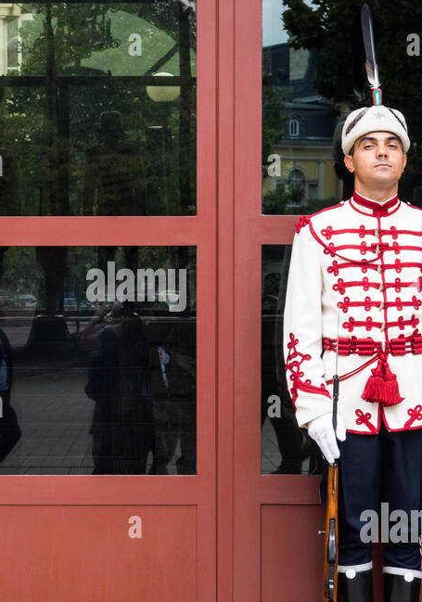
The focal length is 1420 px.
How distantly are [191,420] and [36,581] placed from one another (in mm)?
807

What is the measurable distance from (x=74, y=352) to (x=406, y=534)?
1.34 meters

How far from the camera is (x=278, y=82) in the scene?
518 centimetres

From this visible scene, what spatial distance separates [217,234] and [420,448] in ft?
3.44

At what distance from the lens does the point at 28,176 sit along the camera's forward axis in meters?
5.15

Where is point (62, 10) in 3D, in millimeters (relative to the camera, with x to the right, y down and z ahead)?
(-541, -1058, 5177)

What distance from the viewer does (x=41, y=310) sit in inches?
201

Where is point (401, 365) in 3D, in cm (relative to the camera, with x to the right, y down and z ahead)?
(65, 22, 490)

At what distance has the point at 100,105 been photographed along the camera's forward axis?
17.0ft

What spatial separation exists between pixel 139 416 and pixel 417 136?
1437 mm

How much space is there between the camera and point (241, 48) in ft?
16.9

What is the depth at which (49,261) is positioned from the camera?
5.12 meters

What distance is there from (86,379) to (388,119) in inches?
55.5

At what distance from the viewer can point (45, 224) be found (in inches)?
202

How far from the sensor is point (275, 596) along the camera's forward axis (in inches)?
202

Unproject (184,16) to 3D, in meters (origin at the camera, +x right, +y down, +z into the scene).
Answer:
(-0.10, -1.03, 5.18)

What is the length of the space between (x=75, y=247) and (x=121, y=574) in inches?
47.1

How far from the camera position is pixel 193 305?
5.16 metres
